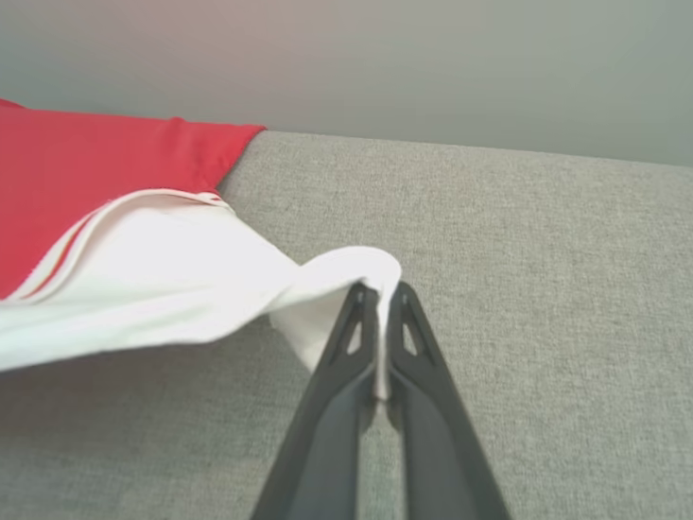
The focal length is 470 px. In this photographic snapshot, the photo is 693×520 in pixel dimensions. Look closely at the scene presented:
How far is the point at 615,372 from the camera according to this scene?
0.627 ft

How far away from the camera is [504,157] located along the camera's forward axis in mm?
271

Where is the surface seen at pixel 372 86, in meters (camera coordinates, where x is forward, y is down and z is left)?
(0.418, -0.158, -0.023)

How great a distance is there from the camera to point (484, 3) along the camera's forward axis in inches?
13.31

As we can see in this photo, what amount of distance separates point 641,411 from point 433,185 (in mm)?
143

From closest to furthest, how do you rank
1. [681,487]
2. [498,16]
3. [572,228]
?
[681,487], [572,228], [498,16]

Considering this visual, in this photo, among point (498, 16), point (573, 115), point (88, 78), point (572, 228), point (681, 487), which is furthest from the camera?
point (88, 78)

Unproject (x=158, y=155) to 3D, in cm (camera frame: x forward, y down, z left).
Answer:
(25.3, -5.7, 10.1)

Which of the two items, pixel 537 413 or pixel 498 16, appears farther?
pixel 498 16

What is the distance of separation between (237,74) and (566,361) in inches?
15.05

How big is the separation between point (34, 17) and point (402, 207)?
1.389 feet

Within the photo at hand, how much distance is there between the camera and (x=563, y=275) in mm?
218

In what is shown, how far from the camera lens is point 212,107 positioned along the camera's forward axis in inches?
18.67

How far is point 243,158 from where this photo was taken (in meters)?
0.267

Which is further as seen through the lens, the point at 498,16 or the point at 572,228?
the point at 498,16

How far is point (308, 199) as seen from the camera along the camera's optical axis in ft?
0.808

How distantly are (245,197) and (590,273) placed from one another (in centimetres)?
17.8

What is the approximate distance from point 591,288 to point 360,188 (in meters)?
0.125

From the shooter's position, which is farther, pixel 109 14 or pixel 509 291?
pixel 109 14

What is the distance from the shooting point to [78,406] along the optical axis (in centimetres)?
18.1

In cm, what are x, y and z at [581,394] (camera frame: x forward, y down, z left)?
(18.6, 5.5, -9.6)

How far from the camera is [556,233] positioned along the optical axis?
0.766 feet

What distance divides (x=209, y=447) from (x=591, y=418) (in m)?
0.147
